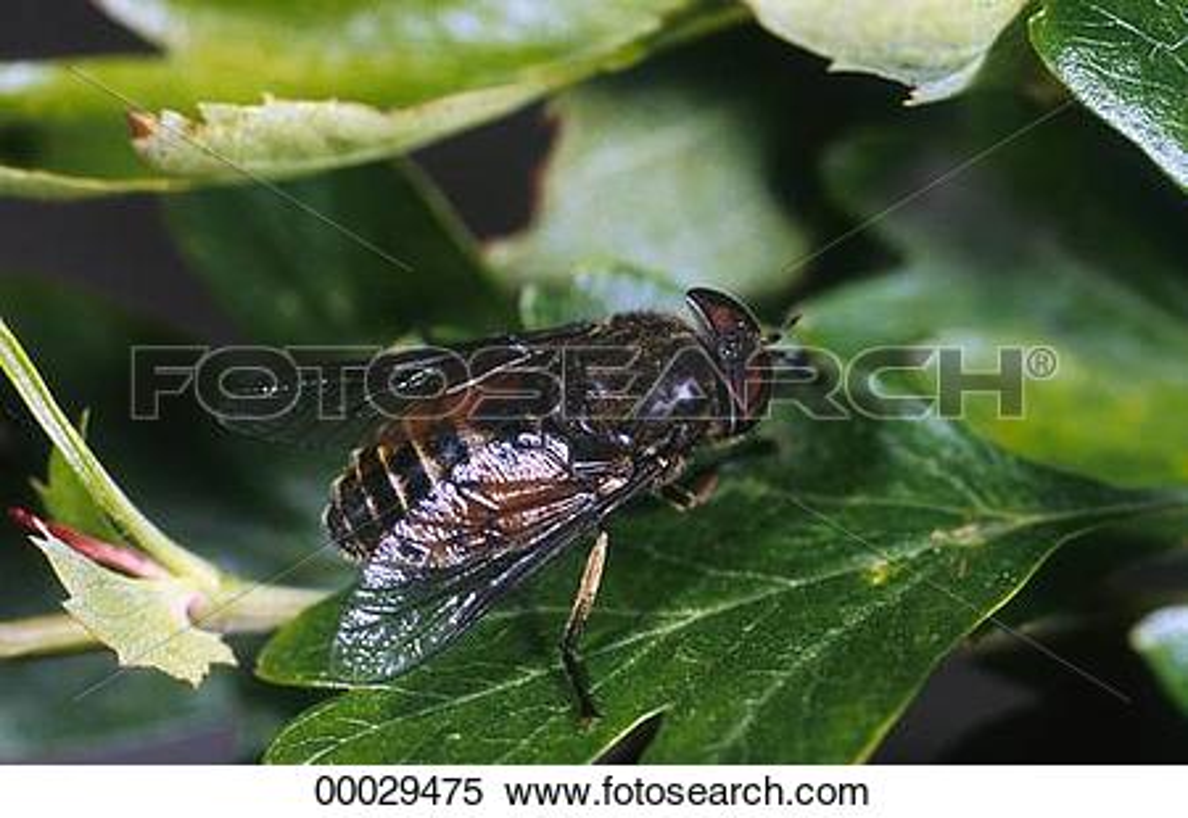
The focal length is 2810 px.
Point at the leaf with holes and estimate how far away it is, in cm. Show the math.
Pixel: (727, 610)
Endpoints: (275, 761), (1178, 500)
Size in pixels = sqrt((1178 - 275)^2 + (761 - 500)^2) = 940 px
Actual size ≈ 3.7 cm
Depth = focal length * actual size / size in pixels = 2810 * 3.7 / 940 = 11.1 cm
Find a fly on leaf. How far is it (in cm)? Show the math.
Pixel: (508, 460)
Endpoints: (333, 539), (772, 339)
Size in pixels = sqrt((772 - 333)^2 + (539 - 339)^2) = 482 px
Actual size ≈ 2.0 cm
Depth = focal length * actual size / size in pixels = 2810 * 2.0 / 482 = 11.7 cm
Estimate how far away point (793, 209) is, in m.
0.136
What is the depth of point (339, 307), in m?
0.134
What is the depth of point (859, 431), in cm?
12.1
